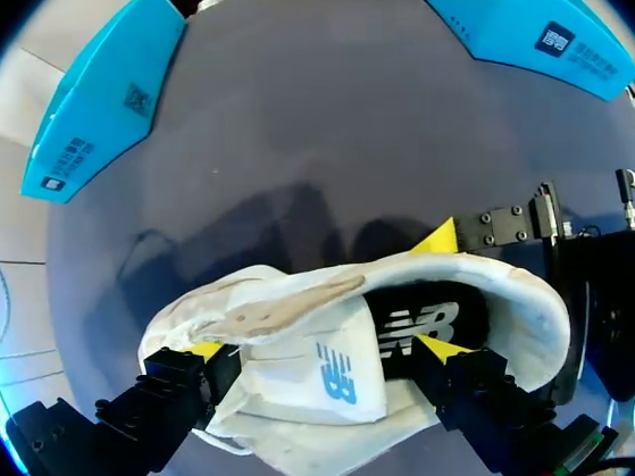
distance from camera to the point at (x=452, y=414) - 5.8 centimeters.
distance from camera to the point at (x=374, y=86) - 18.7 centimeters.
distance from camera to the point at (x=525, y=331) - 6.8 centimeters.
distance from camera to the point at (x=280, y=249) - 18.9 centimeters.
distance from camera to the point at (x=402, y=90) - 18.2 centimeters.
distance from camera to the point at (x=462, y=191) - 16.5 centimeters.
